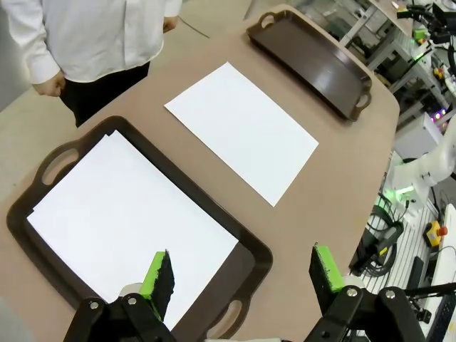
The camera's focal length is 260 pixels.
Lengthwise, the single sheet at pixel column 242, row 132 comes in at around 296 millimeters.
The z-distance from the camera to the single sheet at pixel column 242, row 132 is 525 millimeters.
